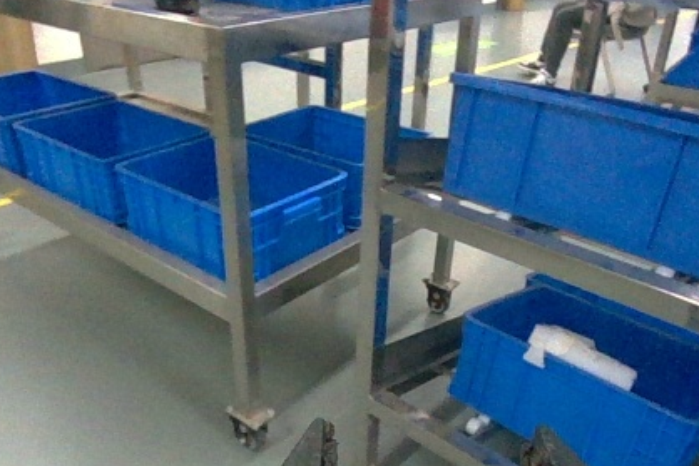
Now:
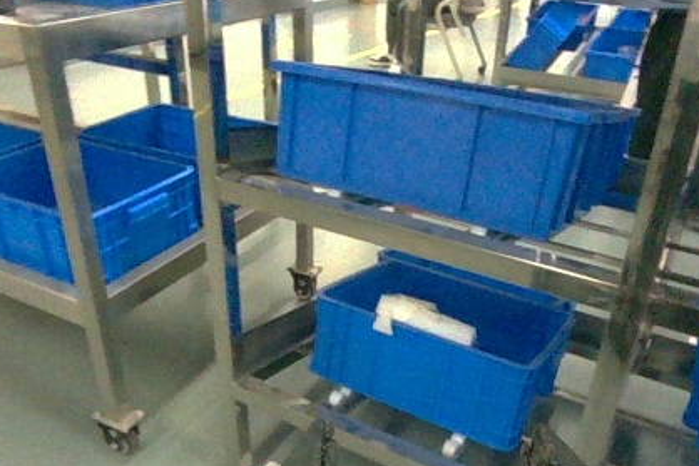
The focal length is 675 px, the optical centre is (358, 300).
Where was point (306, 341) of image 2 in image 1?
[444, 360]
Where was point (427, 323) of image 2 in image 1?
[584, 360]
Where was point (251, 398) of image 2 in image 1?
[385, 413]
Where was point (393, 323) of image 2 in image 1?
[546, 355]
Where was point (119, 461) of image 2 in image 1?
[246, 456]
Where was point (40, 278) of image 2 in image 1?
[192, 269]
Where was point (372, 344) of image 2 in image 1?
[519, 375]
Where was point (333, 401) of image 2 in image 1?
[471, 429]
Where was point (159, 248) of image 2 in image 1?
[306, 250]
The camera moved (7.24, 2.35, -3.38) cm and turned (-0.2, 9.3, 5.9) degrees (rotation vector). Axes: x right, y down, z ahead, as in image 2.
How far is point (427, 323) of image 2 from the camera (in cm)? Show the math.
In image 1: (584, 360)
Lens distortion: small
With the camera's turn undone = (584, 360) rotated by (0.2, -9.3, -5.9) degrees = (472, 338)
Parallax in x = 472 - 427 = 45 px
Pixels from centre = 472 - 358 = 114 px
Depth = (focal length * move right - pixels from centre * move ahead) / parallax = (675 * 7.24 - 114 * (-3.38)) / 45 = (4887 - (-385.32)) / 45 = 5272.32 / 45 = 117.2 cm
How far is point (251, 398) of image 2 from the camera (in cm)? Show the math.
In image 1: (385, 413)
Lens distortion: small
With the camera's turn undone = (385, 413) rotated by (0.2, -9.3, -5.9) degrees = (287, 413)
Parallax in x = 287 - 251 = 36 px
Pixels from centre = 287 - 358 = -71 px
Depth = (focal length * move right - pixels from centre * move ahead) / parallax = (675 * 7.24 - (-71) * (-3.38)) / 36 = (4887 - 239.98) / 36 = 4647.02 / 36 = 129.1 cm
